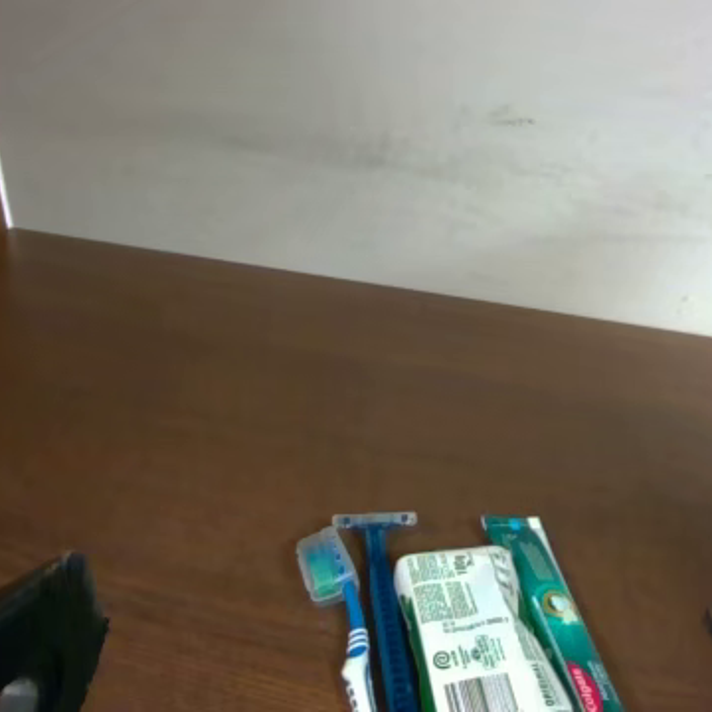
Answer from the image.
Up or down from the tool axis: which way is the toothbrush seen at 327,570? Down.
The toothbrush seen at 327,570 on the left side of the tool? Yes.
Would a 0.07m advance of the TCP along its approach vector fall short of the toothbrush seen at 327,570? Yes.
